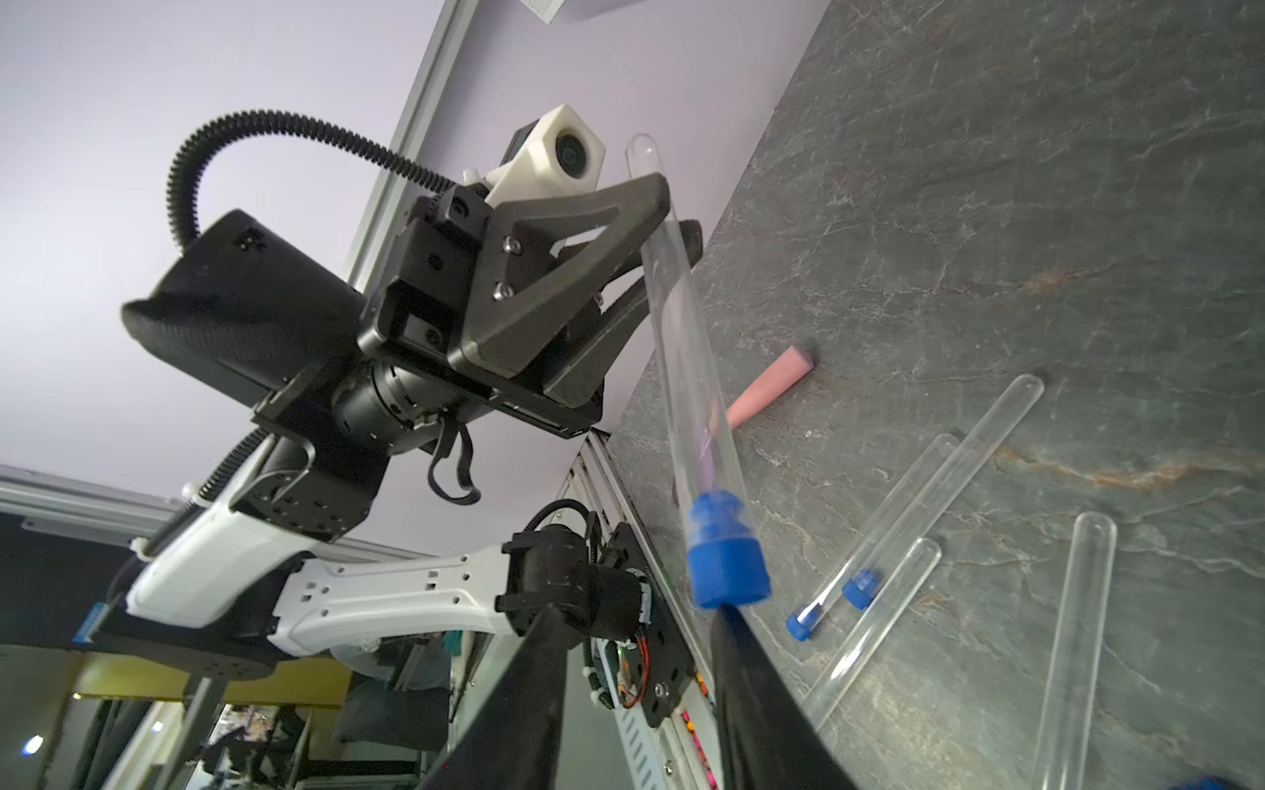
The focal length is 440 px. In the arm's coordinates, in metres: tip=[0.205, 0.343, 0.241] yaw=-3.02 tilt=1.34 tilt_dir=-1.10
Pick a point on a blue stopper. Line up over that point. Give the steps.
Blue stopper: at (727, 557)
Where the gripper would land: (1071, 714)
Gap right in the picture ≈ 0.024 m, ignoring height (the point only appears left of the landing spot because of the viewpoint)
Gap up in the picture ≈ 0.009 m
Picture right, in the arm's axes = (cos(yaw), sin(yaw)) = (cos(-3.02), sin(-3.02)) = (-0.993, -0.121)
Picture up, in the arm's axes = (-sin(yaw), cos(yaw)) = (0.121, -0.993)
Move = gap right × picture right + gap up × picture up = 0.024 × (-0.993, -0.121) + 0.009 × (0.121, -0.993) = (-0.023, -0.012) m
Target = tip + move = (0.205, 0.343) + (-0.023, -0.012) = (0.182, 0.331) m
Distance to move = √((-0.023)² + (-0.012)²) = 0.026 m
Already lined up (within 0.02 m)? 0.026 ≥ 0.02, so no
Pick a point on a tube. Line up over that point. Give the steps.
Tube: at (906, 489)
Where the gripper would land: (1071, 714)
Gap right in the picture ≈ -0.026 m
Gap up in the picture ≈ 0.109 m
Picture right, in the arm's axes = (cos(yaw), sin(yaw)) = (cos(-3.02), sin(-3.02)) = (-0.993, -0.121)
Picture up, in the arm's axes = (-sin(yaw), cos(yaw)) = (0.121, -0.993)
Move = gap right × picture right + gap up × picture up = -0.026 × (-0.993, -0.121) + 0.109 × (0.121, -0.993) = (0.039, -0.105) m
Target = tip + move = (0.205, 0.343) + (0.039, -0.105) = (0.244, 0.238) m
Distance to move = √(0.039² + (-0.105)²) = 0.112 m
Already lined up (within 0.02 m)? 0.112 ≥ 0.02, so no
